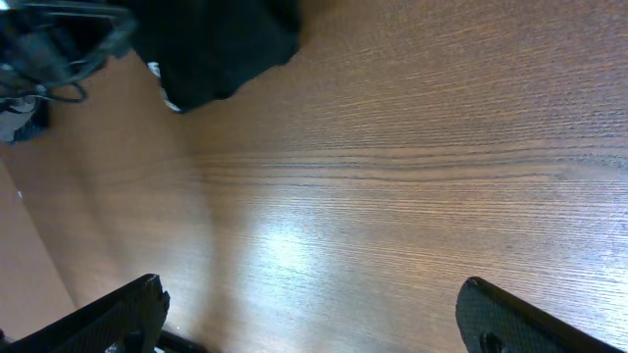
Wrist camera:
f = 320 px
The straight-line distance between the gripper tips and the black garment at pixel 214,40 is 271 millimeters.
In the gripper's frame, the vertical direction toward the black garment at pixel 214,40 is up.
